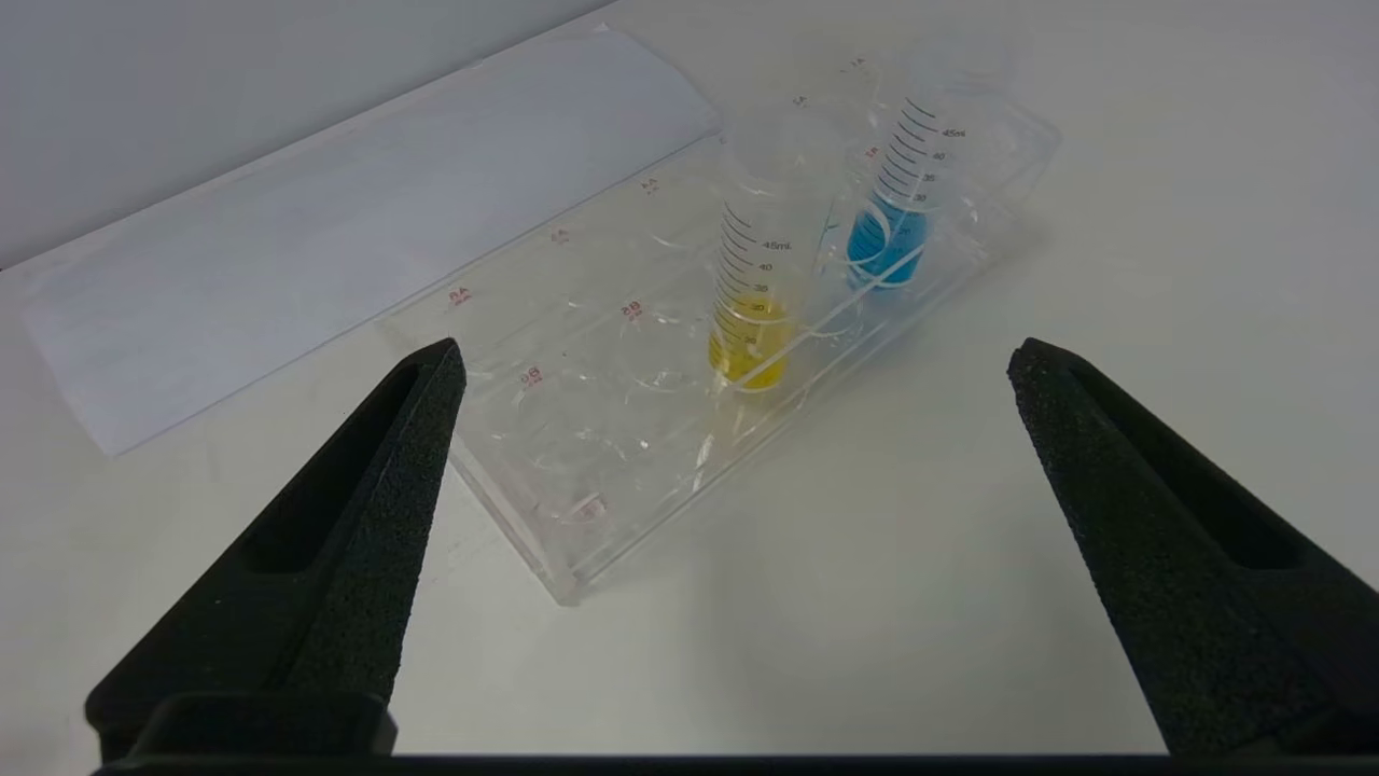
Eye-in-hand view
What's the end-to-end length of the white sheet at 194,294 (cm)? Maybe 30.6 cm.
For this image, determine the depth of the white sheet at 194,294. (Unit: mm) 283 mm, roughly.
